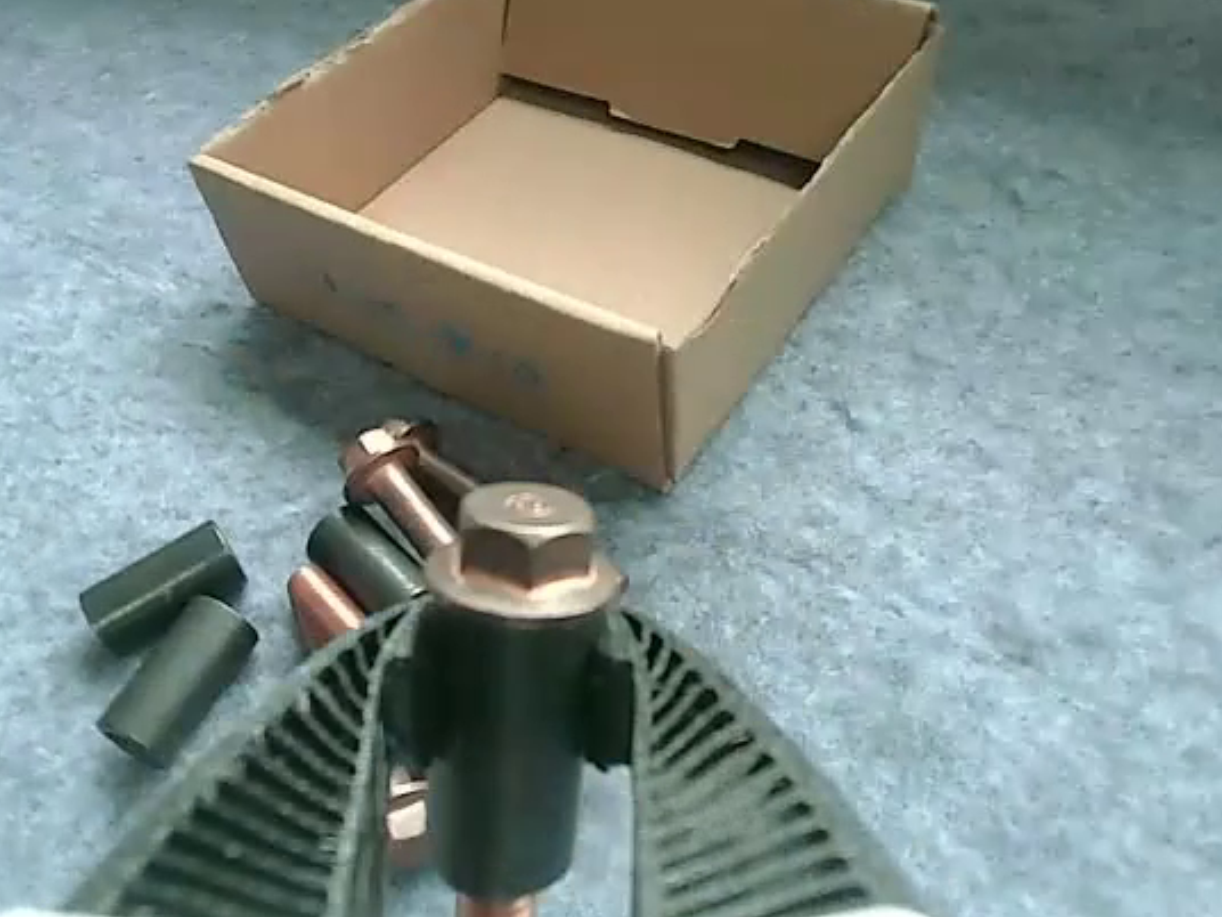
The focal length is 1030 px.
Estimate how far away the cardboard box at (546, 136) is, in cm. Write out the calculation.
Real size: about 16.1 cm
Edge pixels: (346, 47), (837, 266)
Apparent size = sqrt((837 - 346)^2 + (266 - 47)^2) = 538 px
Distance from the camera = focal length * real size / apparent size = 1030 * 16.1 / 538 = 30.8 cm
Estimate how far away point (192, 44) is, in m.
0.432
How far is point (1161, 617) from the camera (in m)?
0.219
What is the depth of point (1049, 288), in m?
0.287
